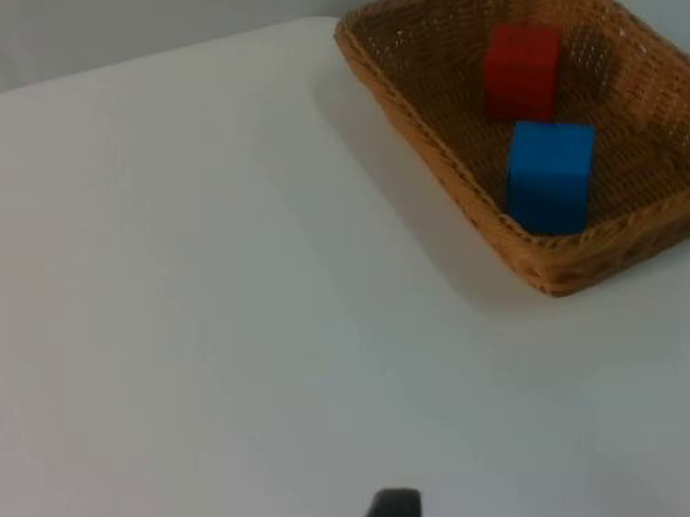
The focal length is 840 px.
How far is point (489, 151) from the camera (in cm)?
59.2
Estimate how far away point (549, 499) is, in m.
0.427
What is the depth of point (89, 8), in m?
0.654
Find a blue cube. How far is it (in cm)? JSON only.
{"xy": [550, 176], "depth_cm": 49.8}
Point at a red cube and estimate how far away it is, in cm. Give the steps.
Position in the image: (521, 69)
Edge pixels: (485, 68), (557, 74)
Span in the image = √((557 − 485)² + (74 − 68)²) = 72 px
Actual span ≈ 5.0 cm
Distance from the camera = focal length × actual span / span in the image = 840 × 5.0 / 72 = 58.3 cm
